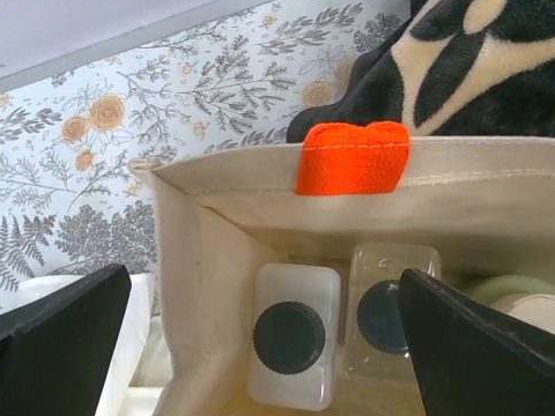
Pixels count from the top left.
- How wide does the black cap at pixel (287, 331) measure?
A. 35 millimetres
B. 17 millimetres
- A
